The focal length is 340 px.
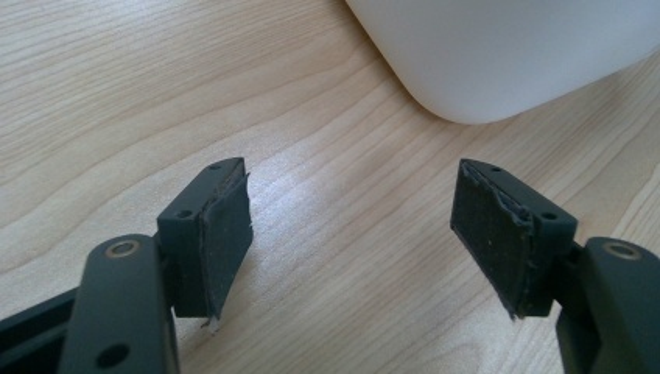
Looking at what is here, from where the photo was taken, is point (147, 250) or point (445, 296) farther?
point (445, 296)

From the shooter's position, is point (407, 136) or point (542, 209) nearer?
point (542, 209)

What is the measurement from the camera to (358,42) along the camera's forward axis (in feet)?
0.53

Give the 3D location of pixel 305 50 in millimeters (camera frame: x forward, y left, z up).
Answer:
(153, 11, 62)

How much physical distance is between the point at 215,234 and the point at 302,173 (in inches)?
2.27

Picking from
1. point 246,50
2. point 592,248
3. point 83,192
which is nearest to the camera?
point 592,248

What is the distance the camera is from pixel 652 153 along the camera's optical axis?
7.05 inches

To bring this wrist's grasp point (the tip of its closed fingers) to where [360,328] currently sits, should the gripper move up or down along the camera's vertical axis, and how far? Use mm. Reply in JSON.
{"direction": "down", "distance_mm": 52}

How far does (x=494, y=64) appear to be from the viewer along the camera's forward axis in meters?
0.12

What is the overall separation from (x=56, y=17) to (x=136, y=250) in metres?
0.12

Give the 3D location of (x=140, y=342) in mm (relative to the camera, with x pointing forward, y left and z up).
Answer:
(49, 28, -23)

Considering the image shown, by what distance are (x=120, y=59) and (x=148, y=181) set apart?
54mm

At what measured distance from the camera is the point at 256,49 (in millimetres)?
148

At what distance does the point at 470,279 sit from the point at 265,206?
8.2cm

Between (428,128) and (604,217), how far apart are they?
3.62 inches

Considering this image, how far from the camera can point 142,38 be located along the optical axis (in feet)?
0.45

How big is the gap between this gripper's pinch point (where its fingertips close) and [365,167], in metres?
0.03

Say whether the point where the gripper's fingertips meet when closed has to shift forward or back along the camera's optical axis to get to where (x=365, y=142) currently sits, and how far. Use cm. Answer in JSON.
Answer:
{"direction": "forward", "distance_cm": 3.4}

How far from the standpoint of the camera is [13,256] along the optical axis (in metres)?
0.10

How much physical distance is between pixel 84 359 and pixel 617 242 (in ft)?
0.32

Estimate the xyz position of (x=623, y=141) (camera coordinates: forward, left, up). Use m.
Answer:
(0.178, -0.156, 0.025)

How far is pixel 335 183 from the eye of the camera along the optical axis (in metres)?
0.13

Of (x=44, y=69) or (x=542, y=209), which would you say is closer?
(x=542, y=209)

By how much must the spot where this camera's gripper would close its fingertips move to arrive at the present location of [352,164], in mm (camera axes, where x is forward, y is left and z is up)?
(29, -4, 5)

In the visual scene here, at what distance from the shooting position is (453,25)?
121 millimetres

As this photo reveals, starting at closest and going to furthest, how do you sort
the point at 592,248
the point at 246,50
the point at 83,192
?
the point at 592,248 → the point at 83,192 → the point at 246,50

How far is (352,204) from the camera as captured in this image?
130 millimetres
